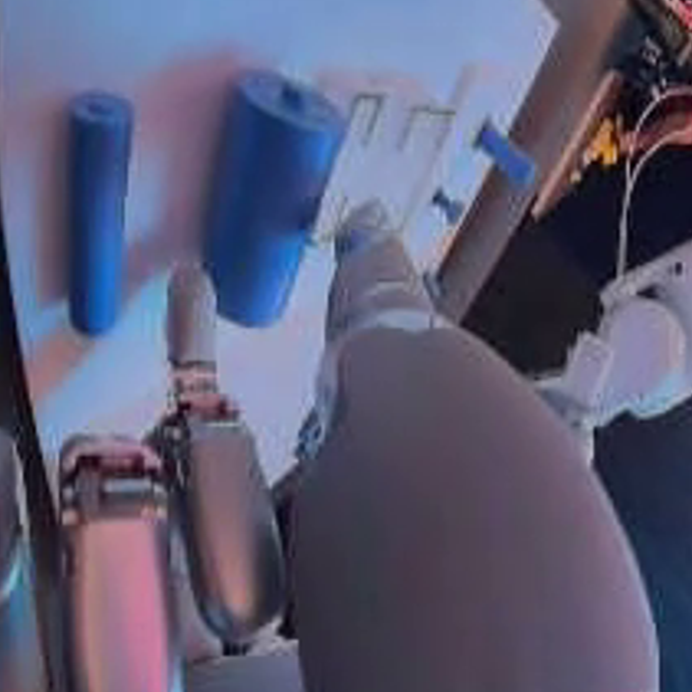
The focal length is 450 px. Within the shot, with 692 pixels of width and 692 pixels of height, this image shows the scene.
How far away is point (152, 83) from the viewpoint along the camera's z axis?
9.7 cm

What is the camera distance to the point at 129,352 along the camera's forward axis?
14.5 centimetres

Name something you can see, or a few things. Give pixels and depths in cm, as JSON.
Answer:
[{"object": "thinner blue rod", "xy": [96, 211], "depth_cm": 8.8}]

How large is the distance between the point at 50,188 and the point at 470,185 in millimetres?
324

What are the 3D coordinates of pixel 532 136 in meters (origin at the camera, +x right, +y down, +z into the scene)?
(0.208, -0.186, 0.450)

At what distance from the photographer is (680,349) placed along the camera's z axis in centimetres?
33.7

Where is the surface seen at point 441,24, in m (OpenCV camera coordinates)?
(0.046, -0.119, 0.185)

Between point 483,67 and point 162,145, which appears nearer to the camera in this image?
point 162,145

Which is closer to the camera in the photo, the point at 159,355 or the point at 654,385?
the point at 159,355

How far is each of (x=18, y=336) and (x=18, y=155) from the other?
4.6 cm

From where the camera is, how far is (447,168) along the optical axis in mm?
278

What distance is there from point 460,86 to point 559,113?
0.345 meters

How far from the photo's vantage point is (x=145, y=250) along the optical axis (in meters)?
0.126

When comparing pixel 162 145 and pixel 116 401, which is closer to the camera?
pixel 162 145

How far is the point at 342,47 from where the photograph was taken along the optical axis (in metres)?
0.145

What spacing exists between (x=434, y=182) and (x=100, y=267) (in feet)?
0.725

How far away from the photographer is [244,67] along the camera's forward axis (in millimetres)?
118

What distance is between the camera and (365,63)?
0.527 feet
